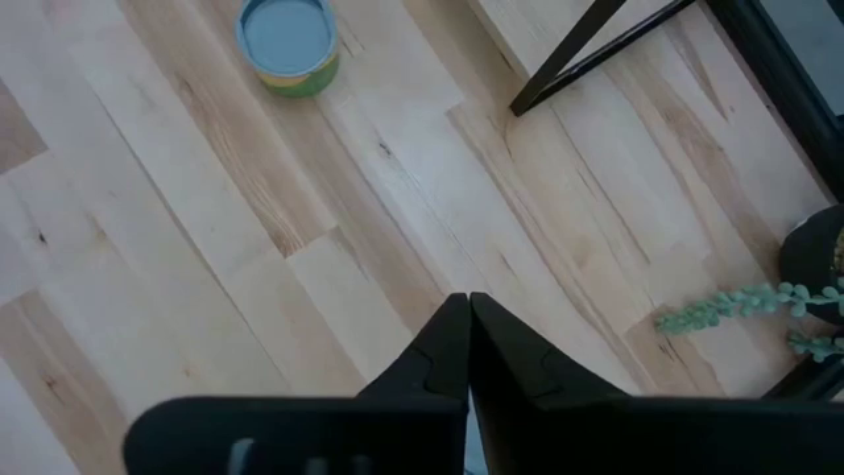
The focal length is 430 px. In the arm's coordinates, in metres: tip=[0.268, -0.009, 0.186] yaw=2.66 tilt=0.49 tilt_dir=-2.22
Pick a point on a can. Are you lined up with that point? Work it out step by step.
Can: pixel (285, 28)
Spot straight below the gripper: (417, 302)
Gap right in the image ≈ -0.093 m
Gap up in the image ≈ 0.182 m
Image right, in the arm's axes = (cos(yaw), sin(yaw)) = (cos(2.66), sin(2.66)) = (-0.886, 0.463)
Image up, in the arm's axes = (-sin(yaw), cos(yaw)) = (-0.463, -0.886)
Move = gap right × image right + gap up × image up = -0.093 × (-0.886, 0.463) + 0.182 × (-0.463, -0.886) = (-0.002, -0.204) m
New position = tip + move = (0.268, -0.009) + (-0.002, -0.204) = (0.266, -0.213) m
Length of the move = √((-0.002)² + (-0.204)²) = 0.204 m
Lined up (within 0.02 m)? 0.204 ≥ 0.02, so no
